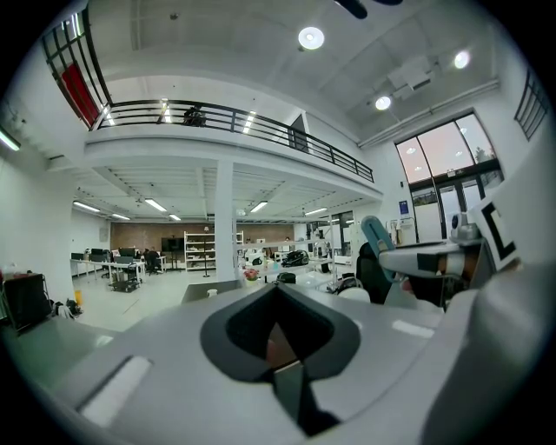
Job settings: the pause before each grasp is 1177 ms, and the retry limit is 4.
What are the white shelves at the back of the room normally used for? They are normally used for storing or displaying things.
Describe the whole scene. A fisheye camera looks across a pale surface into a large white room with desks, chairs and shelves under ceiling lights. An upper level with a dark railing runs above the work area. Tall windows stand on the right, and a dark gripper-like part is at the bottom centre.
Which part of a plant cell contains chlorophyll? The chloroplast
Need depth of the point located at (376,235) from the camera. It's 0.16 m away.
Please tell me the depth of the surface at (206,261) as seen from the camera. That's 5.26 m.
Does the surface at (220,214) lie farther from the camera than the surface at (375,228)? yes
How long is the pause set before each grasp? The pause before each grasp is 1177 ms.
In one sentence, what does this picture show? It is a wide-angle view of a bright, two-level indoor workspace, with a dark gripper-like part in the foreground.
